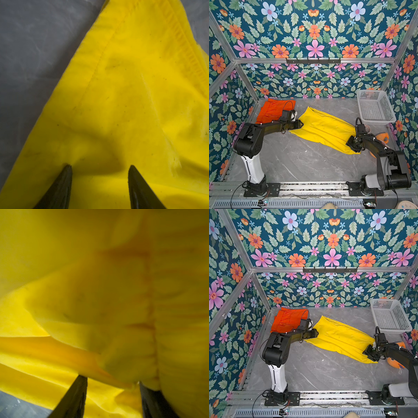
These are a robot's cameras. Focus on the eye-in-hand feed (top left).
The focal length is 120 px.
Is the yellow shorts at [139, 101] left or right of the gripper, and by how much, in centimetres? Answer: Maybe 4.1 centimetres to the right.
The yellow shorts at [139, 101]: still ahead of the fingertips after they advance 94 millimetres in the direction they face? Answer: No.
